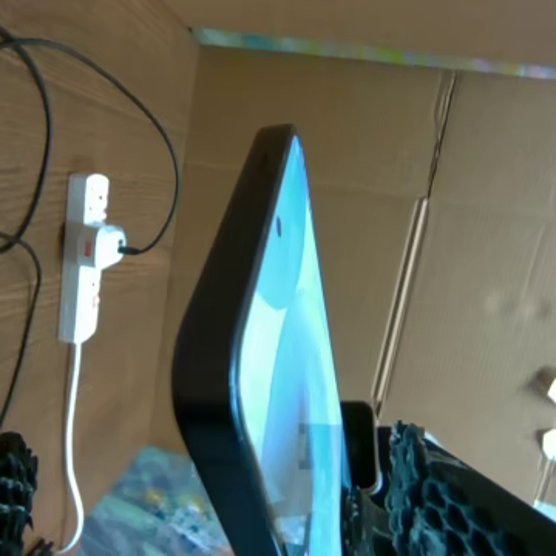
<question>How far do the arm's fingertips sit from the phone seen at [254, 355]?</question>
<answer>~3.8 cm</answer>
